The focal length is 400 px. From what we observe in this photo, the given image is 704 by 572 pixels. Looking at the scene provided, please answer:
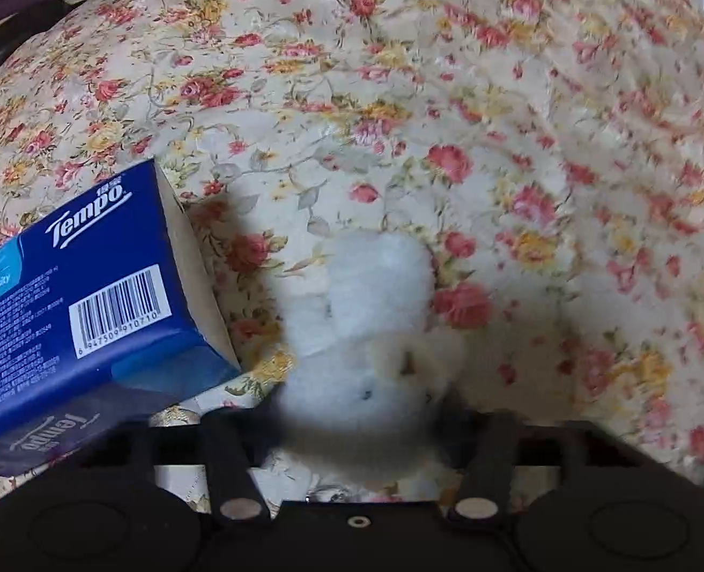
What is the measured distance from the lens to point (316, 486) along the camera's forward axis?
0.143 m

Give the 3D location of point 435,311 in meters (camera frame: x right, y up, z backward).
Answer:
(0.037, -0.011, -0.176)

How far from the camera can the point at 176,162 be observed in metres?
0.217

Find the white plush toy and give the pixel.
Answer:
[372, 335]

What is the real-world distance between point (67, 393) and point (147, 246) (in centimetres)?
5.9

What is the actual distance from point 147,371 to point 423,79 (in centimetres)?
26.2

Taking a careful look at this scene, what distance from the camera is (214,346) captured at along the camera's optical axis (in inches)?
5.09

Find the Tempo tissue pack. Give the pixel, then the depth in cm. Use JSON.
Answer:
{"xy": [72, 313], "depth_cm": 11.5}

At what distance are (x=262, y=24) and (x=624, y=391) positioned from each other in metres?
0.374

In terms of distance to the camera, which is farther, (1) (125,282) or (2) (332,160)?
(2) (332,160)

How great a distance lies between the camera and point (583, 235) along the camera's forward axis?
0.649 ft

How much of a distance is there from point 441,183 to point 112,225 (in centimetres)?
16.3

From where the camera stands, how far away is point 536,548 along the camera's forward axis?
0.045m

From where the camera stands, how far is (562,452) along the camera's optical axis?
7.3 centimetres

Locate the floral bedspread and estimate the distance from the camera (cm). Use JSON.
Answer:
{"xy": [464, 82], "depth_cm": 27.0}

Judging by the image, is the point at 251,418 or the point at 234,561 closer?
the point at 234,561

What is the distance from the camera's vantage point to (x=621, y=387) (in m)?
0.159

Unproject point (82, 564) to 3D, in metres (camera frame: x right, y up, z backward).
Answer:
(-0.040, -0.040, -0.037)

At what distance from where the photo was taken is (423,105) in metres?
0.244

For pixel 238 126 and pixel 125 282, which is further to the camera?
pixel 238 126
